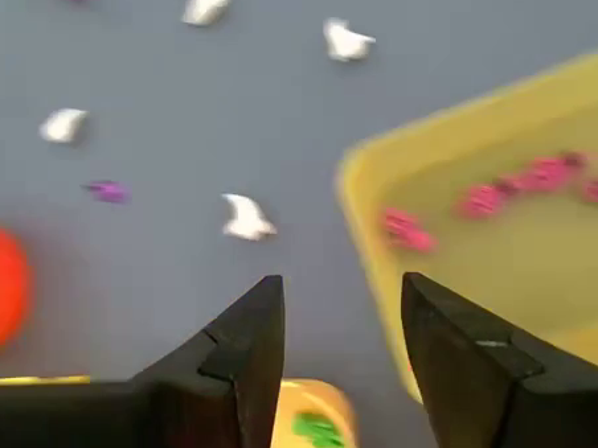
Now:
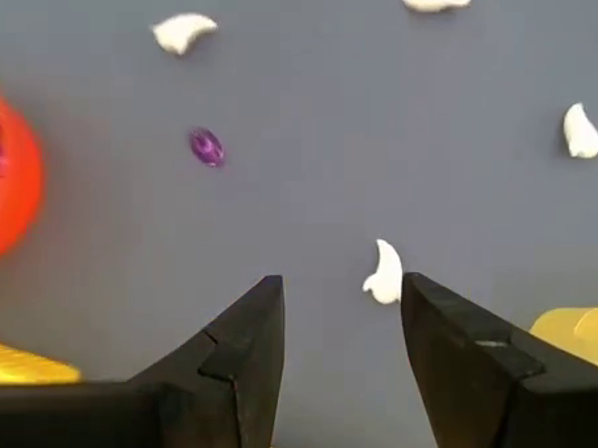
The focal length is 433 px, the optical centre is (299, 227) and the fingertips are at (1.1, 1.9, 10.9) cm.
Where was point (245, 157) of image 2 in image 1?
[137, 186]
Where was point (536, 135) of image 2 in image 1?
[314, 60]
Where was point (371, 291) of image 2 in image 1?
[234, 232]
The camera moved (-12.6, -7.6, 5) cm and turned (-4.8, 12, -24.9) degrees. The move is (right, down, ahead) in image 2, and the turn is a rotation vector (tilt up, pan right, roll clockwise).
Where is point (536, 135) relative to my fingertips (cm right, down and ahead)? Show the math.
In image 1: (314, 60)
Lens distortion: small
Corrected for the turn = (314, 60) rotated by (4.8, -12, 24.9) degrees = (304, 22)
Shift in x = 304 − 536 = -232 px
Pixels from centre = 304 − 299 = 5 px
Depth = (focal length × move right − pixels from centre × move ahead) ÷ shift = (433 × (-12.6) − 5 × 5) ÷ (-232) = (-5455.8 − 25) ÷ (-232) = -5480.8 ÷ (-232) = 23.6 cm
Right of the camera ≈ 13.1 cm
Down from the camera ≈ -5.1 cm
Offset = (right, down, depth) − fingertips = (13.1, -5.1, 23.6) − (1.1, 1.9, 10.9) = (12.0, -7.0, 12.7) cm
Would closing now pinch that exact spot? no
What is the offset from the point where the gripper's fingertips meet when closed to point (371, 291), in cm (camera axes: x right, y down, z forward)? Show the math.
In image 1: (234, 232)
Lens distortion: small
Corrected for the turn = (234, 232) rotated by (4.8, -12, 24.9) degrees = (151, 146)
Shift in x = 151 − 371 = -220 px
Pixels from centre = 151 − 299 = -148 px
Depth = (focal length × move right − pixels from centre × move ahead) ÷ shift = (433 × (-12.6) − (-148) × 5) ÷ (-220) = (-5455.8 − (-740)) ÷ (-220) = -4715.8 ÷ (-220) = 21.4 cm
Right of the camera = (x − centre x) × depth ÷ focal length = (371 − 299) × 21.4 ÷ 433 = 3.6 cm
Down from the camera = (y − centre y) × depth ÷ focal length = (291 − 227) × 21.4 ÷ 433 = 3.2 cm
Offset = (right, down, depth) − fingertips = (3.6, 3.2, 21.4) − (1.1, 1.9, 10.9) = (2.5, 1.3, 10.5) cm
Would closing now pinch that exact spot? no
